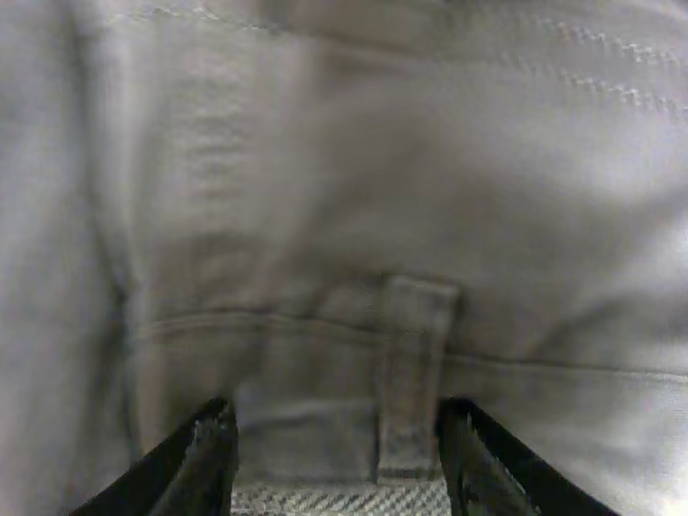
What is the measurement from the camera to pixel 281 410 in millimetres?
109

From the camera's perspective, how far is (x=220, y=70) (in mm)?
111

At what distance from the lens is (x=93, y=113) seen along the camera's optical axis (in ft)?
0.382

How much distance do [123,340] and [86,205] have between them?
3.6 cm

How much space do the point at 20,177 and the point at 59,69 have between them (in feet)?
0.097

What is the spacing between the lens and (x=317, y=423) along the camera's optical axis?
0.358ft

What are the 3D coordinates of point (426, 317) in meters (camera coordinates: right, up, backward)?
(0.019, -0.014, -0.110)

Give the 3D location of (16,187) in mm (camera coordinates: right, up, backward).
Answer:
(-85, 18, -118)

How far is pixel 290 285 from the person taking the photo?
0.361 feet

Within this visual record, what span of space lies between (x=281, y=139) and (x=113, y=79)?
4.5 centimetres

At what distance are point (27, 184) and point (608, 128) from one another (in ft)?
0.479

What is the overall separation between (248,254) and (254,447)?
1.78 inches

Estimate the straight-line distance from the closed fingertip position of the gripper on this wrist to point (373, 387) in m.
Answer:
0.017

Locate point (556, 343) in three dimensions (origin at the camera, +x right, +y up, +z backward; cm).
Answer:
(5.1, -2.1, -11.2)

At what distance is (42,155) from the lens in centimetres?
11.9

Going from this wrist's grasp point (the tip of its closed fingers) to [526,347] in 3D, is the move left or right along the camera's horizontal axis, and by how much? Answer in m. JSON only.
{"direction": "right", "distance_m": 0.046}

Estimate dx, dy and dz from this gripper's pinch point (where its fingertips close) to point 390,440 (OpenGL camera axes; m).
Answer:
(0.013, -0.009, -0.014)

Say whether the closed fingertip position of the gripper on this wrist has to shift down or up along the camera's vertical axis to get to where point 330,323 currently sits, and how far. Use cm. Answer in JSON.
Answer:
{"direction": "up", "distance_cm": 1.8}

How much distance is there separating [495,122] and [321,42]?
46mm

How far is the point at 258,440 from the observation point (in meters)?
0.108

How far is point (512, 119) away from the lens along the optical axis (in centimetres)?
11.1

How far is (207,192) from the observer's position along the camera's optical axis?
109 millimetres
